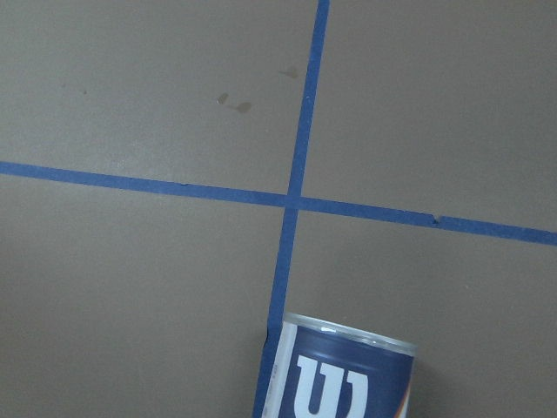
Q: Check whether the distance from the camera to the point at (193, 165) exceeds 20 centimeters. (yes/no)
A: yes
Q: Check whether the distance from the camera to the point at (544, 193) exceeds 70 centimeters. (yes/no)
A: no
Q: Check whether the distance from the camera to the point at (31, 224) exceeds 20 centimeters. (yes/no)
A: yes
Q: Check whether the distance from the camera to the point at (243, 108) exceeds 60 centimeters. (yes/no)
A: no
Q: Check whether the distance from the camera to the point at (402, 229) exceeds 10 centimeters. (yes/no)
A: yes
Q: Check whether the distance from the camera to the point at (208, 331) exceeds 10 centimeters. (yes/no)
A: yes
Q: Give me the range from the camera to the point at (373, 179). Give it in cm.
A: 29.9 centimeters
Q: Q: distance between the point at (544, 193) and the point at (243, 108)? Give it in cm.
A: 23.2 centimeters
